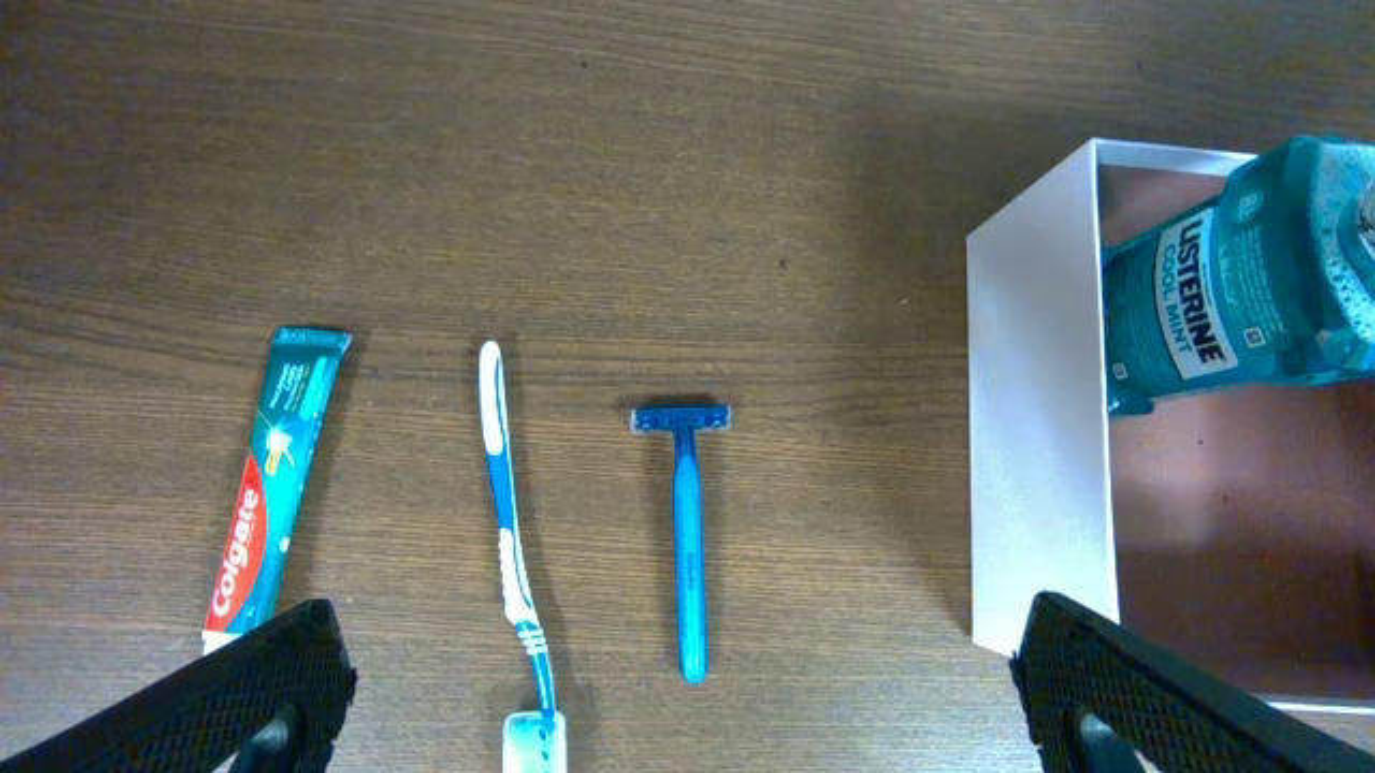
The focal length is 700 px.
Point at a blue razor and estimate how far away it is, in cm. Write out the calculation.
Position in the image: (679, 419)
Endpoints: (681, 406), (681, 664)
Apparent size = 664 - 406 = 258 px
Actual size: about 10.6 cm
Depth = focal length * actual size / apparent size = 700 * 10.6 / 258 = 28.8 cm
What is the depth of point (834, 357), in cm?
32.2
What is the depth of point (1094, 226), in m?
0.242
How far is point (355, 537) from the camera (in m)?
0.287
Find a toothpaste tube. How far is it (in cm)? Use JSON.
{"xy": [308, 351], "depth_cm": 29.0}
